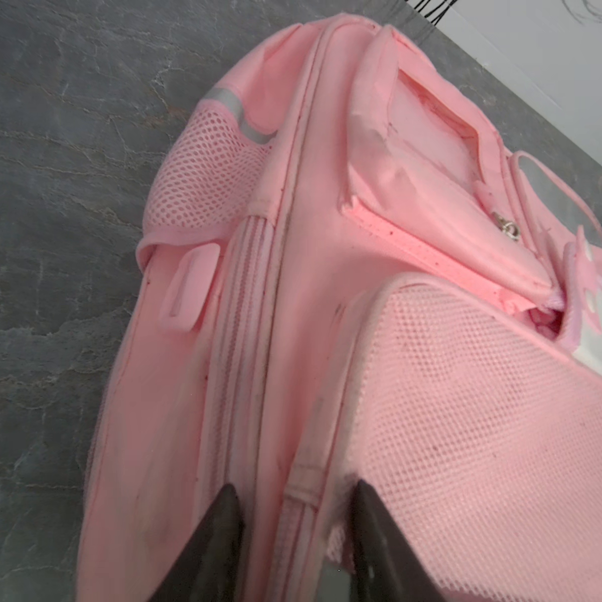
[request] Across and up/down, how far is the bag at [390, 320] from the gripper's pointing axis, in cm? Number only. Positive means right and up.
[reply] [2.9, 3.8]
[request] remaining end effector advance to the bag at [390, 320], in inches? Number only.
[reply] 1.1
